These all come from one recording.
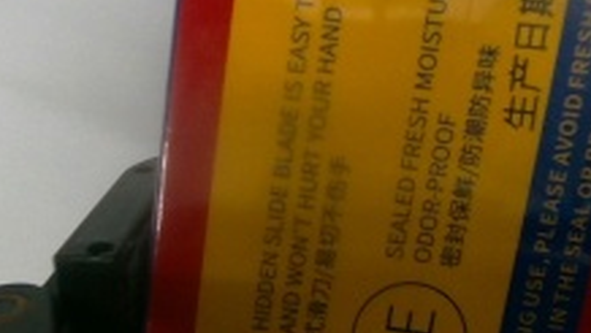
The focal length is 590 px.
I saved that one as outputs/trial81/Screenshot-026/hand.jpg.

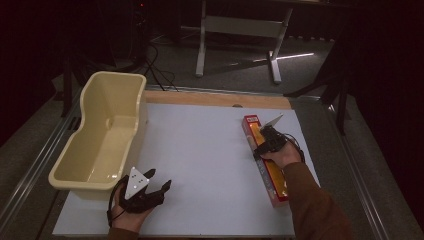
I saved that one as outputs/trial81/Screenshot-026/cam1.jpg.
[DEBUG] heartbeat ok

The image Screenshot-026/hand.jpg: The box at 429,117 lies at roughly 2 inches from the camera.
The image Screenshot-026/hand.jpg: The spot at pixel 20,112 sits 5 inches from the camera.
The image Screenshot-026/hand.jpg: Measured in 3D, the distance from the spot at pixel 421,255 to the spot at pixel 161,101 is 3 inches.
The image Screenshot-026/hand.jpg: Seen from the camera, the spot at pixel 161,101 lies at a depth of 5 inches.
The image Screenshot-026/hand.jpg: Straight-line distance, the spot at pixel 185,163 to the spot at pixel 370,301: 1 inch.
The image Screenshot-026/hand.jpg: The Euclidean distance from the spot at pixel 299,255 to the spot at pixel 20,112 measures 4 inches.
